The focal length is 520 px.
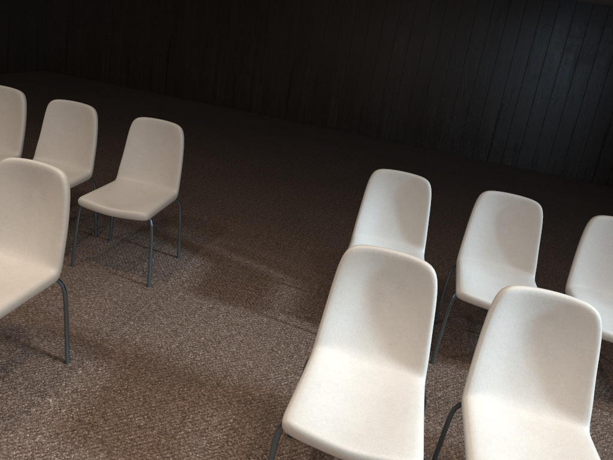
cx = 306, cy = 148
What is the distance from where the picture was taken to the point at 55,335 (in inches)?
101

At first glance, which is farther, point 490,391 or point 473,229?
point 473,229

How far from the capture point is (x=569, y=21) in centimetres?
730

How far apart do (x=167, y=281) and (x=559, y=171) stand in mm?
6460

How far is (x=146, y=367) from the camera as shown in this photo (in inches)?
96.9

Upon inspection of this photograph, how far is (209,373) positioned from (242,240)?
150 cm

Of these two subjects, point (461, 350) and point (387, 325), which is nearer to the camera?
point (387, 325)

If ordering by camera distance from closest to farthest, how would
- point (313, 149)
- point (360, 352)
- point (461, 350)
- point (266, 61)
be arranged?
point (360, 352), point (461, 350), point (313, 149), point (266, 61)

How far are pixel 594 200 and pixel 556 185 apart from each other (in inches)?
21.5

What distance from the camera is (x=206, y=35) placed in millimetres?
8535

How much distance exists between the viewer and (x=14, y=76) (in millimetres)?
8378

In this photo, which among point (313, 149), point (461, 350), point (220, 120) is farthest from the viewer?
point (220, 120)

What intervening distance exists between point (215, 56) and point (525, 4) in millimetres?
4748

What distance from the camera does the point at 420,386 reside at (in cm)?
191

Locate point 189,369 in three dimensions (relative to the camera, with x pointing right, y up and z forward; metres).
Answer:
(-0.56, -1.05, 2.50)

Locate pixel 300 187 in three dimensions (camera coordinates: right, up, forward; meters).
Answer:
(-0.06, -0.40, 5.34)

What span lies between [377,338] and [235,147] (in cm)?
460

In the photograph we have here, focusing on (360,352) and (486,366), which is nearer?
(486,366)

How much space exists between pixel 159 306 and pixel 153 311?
2.2 inches

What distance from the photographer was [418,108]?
8.01 m

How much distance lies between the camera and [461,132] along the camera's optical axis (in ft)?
26.0

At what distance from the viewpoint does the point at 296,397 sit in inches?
69.1

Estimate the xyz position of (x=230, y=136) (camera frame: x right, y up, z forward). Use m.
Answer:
(-1.00, 0.16, 6.88)
